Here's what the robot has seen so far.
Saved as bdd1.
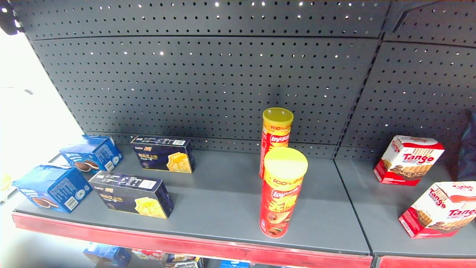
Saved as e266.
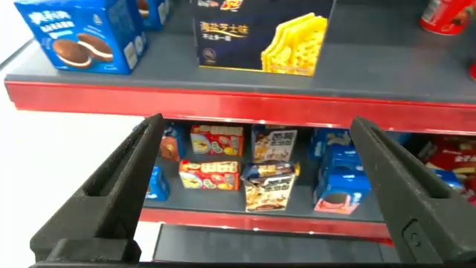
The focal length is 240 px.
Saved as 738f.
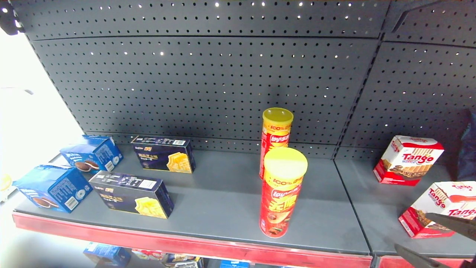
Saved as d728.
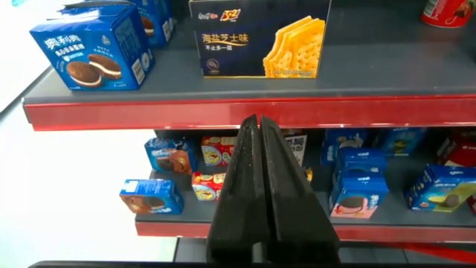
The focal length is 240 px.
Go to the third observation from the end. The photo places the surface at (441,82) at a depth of 30.3 cm.
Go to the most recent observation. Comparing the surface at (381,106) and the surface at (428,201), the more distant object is the surface at (428,201).
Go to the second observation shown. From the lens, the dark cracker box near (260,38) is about 22.5 cm away.
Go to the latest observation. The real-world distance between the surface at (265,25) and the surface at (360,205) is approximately 50.8 cm.
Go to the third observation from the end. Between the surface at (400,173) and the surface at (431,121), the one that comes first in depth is the surface at (400,173).
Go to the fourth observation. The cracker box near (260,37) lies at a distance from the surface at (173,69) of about 10.4 cm.
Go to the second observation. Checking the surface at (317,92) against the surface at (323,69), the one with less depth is the surface at (317,92).
